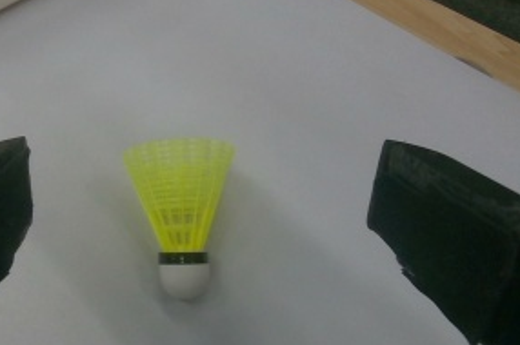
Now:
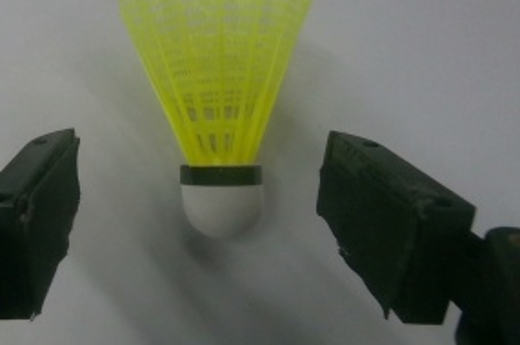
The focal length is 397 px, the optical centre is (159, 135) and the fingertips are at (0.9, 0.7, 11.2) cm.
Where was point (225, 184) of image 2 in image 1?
[186, 263]
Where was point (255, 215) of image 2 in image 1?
[206, 283]
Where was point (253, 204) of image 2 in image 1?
[204, 276]
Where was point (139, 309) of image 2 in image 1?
out of view
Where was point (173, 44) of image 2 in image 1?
[155, 181]
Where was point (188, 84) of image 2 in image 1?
[163, 203]
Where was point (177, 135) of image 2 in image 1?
[156, 233]
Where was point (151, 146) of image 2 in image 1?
[139, 243]
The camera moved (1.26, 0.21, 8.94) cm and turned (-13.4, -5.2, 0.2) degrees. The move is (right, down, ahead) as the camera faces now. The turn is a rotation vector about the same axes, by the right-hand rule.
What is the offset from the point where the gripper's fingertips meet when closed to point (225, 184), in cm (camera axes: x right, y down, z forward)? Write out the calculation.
In image 1: (186, 263)
Lens distortion: small
With the camera's turn undone = (186, 263) rotated by (13.4, 5.2, -0.2) degrees = (221, 167)
Shift in y = 167 − 184 = -17 px
Pixels from centre = 167 − 135 = 32 px
Depth = (focal length × move down − pixels from centre × move ahead) / shift = (397 × 0.21 − 32 × 8.94) / (-17) = (83.37 − 286.08) / (-17) = -202.71 / (-17) = 11.9 cm
Right of the camera = (x − centre x) × depth / focal length = (225 − 159) × 11.9 / 397 = 2.0 cm
Down from the camera = (y − centre y) × depth / focal length = (184 − 135) × 11.9 / 397 = 1.5 cm
Offset = (right, down, depth) − fingertips = (2.0, 1.5, 11.9) − (0.9, 0.7, 11.2) = (1.1, 0.8, 0.7) cm
Between the fingers? yes
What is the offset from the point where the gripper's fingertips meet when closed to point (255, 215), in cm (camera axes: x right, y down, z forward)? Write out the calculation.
In image 1: (206, 283)
Lens distortion: small
With the camera's turn undone = (206, 283) rotated by (13.4, 5.2, -0.2) degrees = (240, 185)
Shift in y = 185 − 215 = -30 px
Pixels from centre = 185 − 135 = 50 px
Depth = (focal length × move down − pixels from centre × move ahead) / shift = (397 × 0.21 − 50 × 8.94) / (-30) = (83.37 − 447) / (-30) = -363.63 / (-30) = 12.1 cm
Right of the camera = (x − centre x) × depth / focal length = (255 − 159) × 12.1 / 397 = 2.9 cm
Down from the camera = (y − centre y) × depth / focal length = (215 − 135) × 12.1 / 397 = 2.4 cm
Offset = (right, down, depth) − fingertips = (2.9, 2.4, 12.1) − (0.9, 0.7, 11.2) = (2.0, 1.7, 0.9) cm
Between the fingers? no
